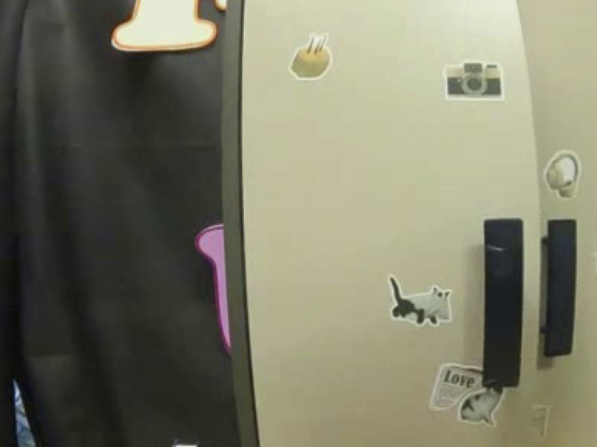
Camera distance of the point at (585, 381)?
Roughly 402 mm.
does the point at (374, 353) sit further than 700 mm away from the lens
Nope.
Report the depth value at the point at (192, 204).
Roughly 766 mm.
What's the distance from my viewpoint to the point at (296, 407)?
Roughly 398 mm.
Estimate the distance that separates the point at (585, 381) and the point at (566, 446).
Roughly 84 mm.
What depth would a depth sensor at the camera report for the point at (389, 193)?
Roughly 367 mm.
